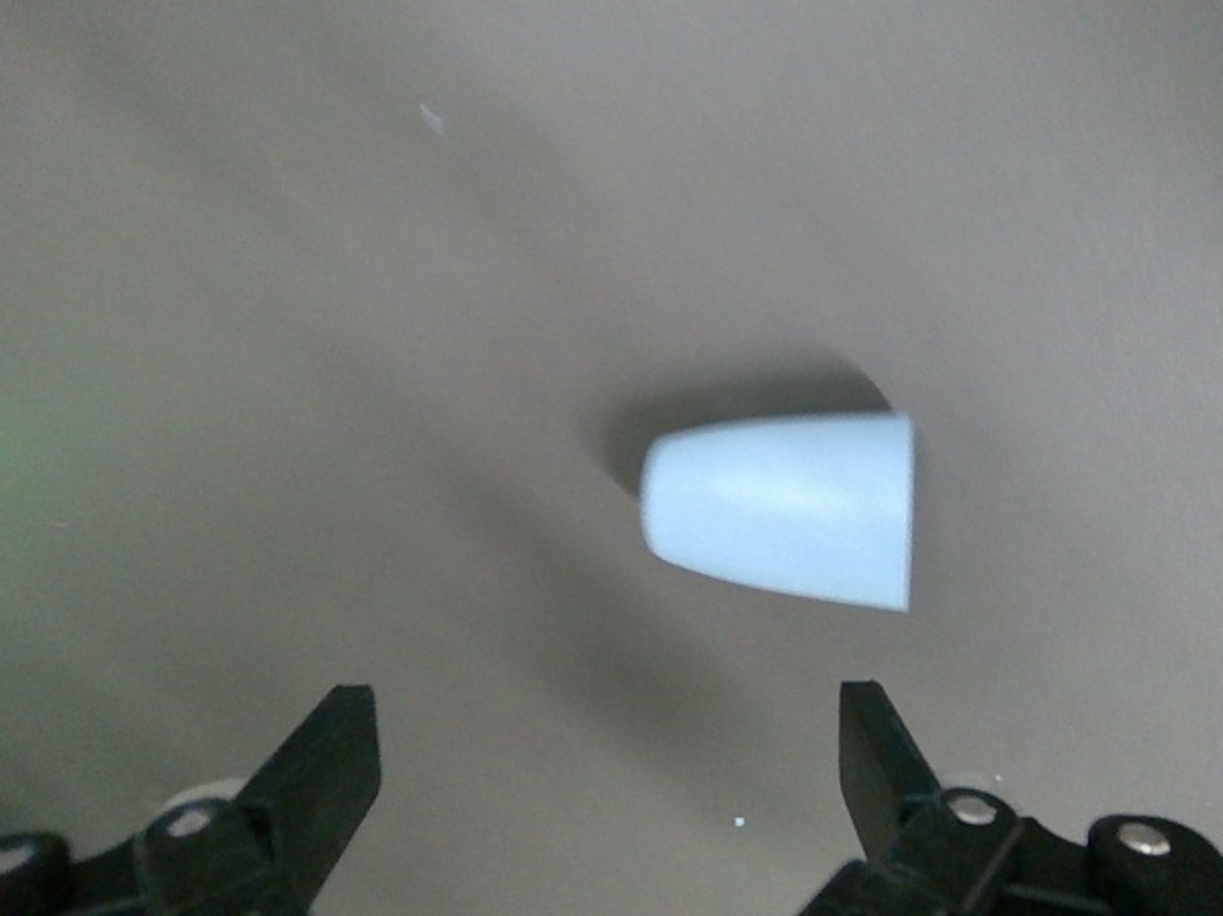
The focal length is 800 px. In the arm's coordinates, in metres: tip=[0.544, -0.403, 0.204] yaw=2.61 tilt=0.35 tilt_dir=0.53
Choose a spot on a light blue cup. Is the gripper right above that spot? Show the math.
Light blue cup: pixel (784, 506)
Spot straight below the gripper: (719, 396)
Offset right in the image: about 0.032 m
Offset up in the image: about -0.021 m
Image right, in the arm's axes = (cos(yaw), sin(yaw)) = (cos(2.61), sin(2.61)) = (-0.862, 0.507)
Image up, in the arm's axes = (-sin(yaw), cos(yaw)) = (-0.507, -0.862)
Move = offset right * image right + offset up * image up = 0.032 * (-0.862, 0.507) + (-0.021) * (-0.507, -0.862) = (-0.017, 0.034) m
New position = tip + move = (0.544, -0.403) + (-0.017, 0.034) = (0.527, -0.369) m
Distance to move = sqrt((-0.017)^2 + 0.034^2) = 0.038 m
Lined up (within 0.02 m)? 0.038 >= 0.02, so no
